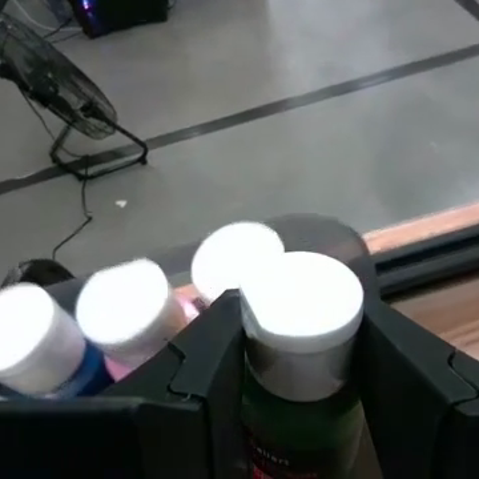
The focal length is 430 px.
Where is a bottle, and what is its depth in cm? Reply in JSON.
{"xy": [129, 312], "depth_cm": 11.6}
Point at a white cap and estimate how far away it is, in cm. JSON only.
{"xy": [23, 347], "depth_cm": 11.5}
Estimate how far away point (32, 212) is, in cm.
159.6
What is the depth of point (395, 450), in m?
0.074
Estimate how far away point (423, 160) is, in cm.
140.2
